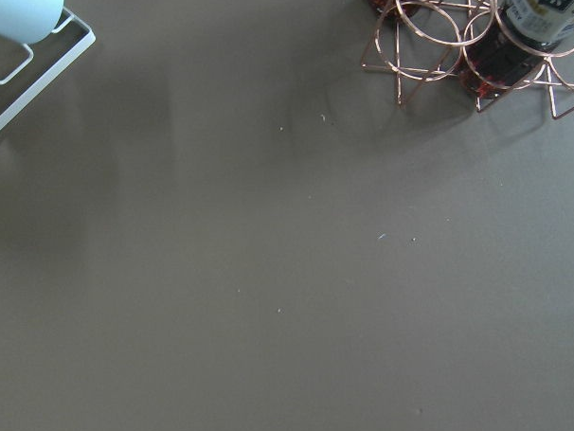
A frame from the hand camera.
Let me know the depth of pixel 465,38. Round it. -> approximately 49cm
What's the camera depth reading for pixel 256,221? Round it. -> approximately 43cm
Can you see whether pixel 393,327 or pixel 26,25 is farther from the camera? -> pixel 393,327
Quick one: depth of pixel 142,126? Round it. -> approximately 43cm
Distance of pixel 461,139 from the lens? Round it. -> approximately 47cm
